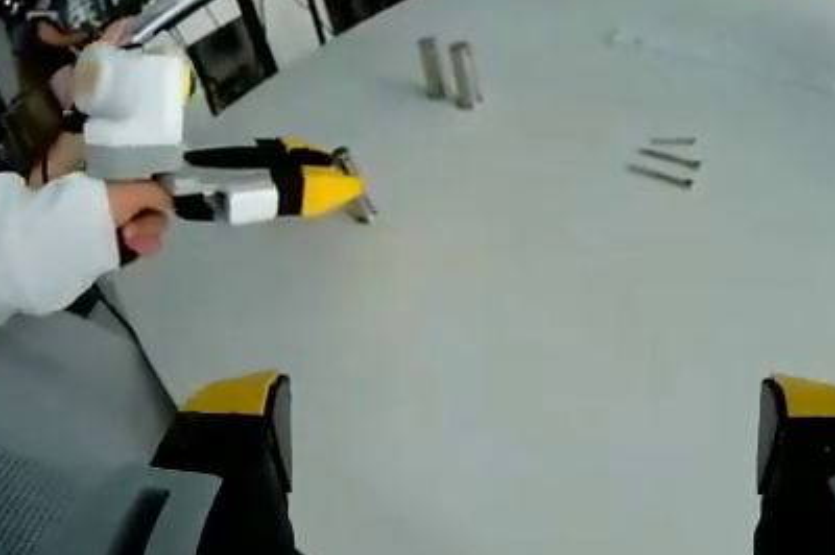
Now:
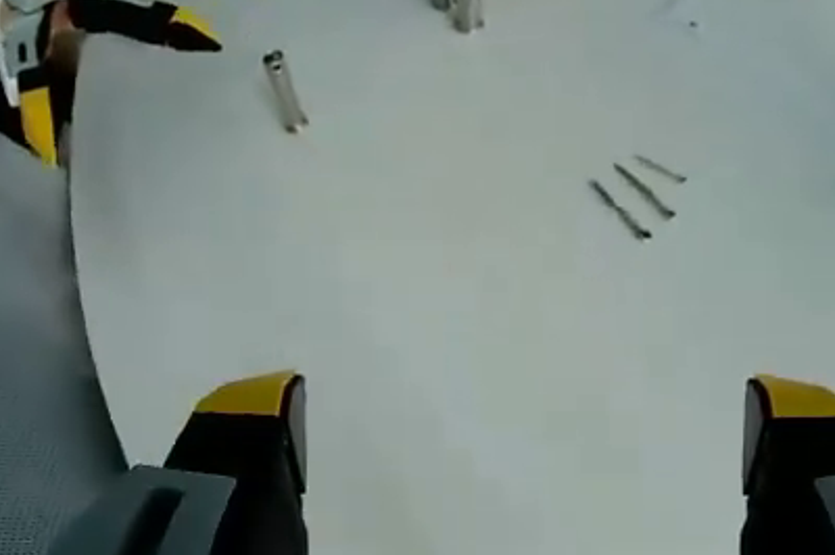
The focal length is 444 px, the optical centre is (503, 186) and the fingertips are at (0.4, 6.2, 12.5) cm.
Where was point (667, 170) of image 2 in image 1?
[679, 139]
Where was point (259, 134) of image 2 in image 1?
[337, 235]
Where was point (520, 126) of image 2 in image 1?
[554, 153]
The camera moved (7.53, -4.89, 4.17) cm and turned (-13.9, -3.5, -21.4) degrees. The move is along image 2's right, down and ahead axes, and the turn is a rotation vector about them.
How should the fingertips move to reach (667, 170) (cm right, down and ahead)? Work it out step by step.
Same point in image 1: (679, 139)
Lens distortion: too large to triangulate
Depth by eye ≈ 29.3 cm
Right of the camera ≈ 11.4 cm
Down from the camera ≈ -1.2 cm
Offset = (right, down, depth) - fingertips = (11.4, -1.2, 29.3) - (0.4, 6.2, 12.5) = (11.0, -7.4, 16.8) cm
Would the fingertips close on that exact spot? no
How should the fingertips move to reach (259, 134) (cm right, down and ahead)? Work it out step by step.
Same point in image 1: (337, 235)
Lens distortion: too large to triangulate
Depth by eye ≈ 28.1 cm
Right of the camera ≈ -17.4 cm
Down from the camera ≈ -3.7 cm
Offset = (right, down, depth) - fingertips = (-17.4, -3.7, 28.1) - (0.4, 6.2, 12.5) = (-17.8, -9.9, 15.6) cm
Would the fingertips close on that exact spot? no
